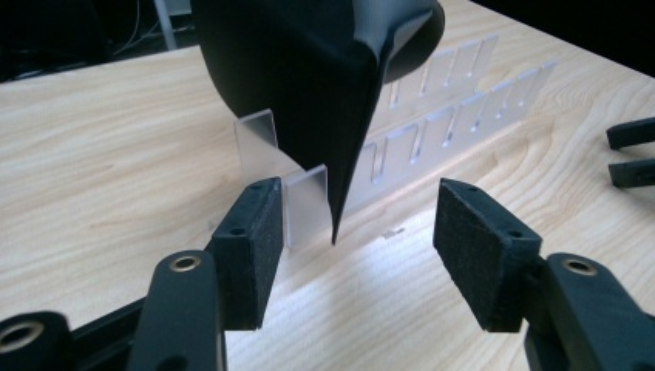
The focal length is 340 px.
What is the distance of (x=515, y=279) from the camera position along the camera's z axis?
74 mm

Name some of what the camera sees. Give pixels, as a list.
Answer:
- clear slotted rack (431, 132)
